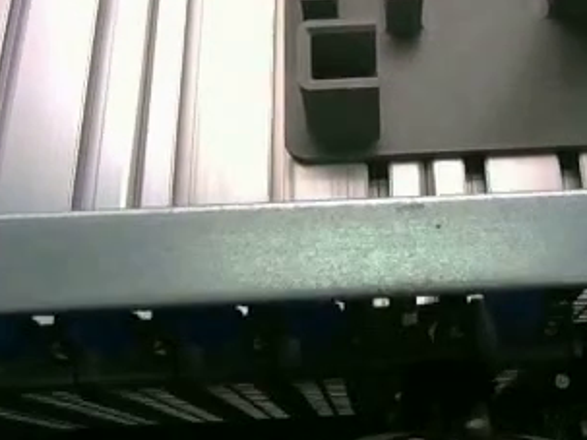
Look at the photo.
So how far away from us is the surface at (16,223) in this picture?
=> 13.4 cm.
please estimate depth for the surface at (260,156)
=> 32.2 cm.
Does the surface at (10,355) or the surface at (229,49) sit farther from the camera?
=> The surface at (229,49).
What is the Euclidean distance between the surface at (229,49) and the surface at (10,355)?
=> 20.2 cm.
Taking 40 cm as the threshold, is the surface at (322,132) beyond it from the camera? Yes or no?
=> No.
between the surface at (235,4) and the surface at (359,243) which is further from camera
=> The surface at (235,4).
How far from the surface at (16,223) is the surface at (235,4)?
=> 23.6 cm.
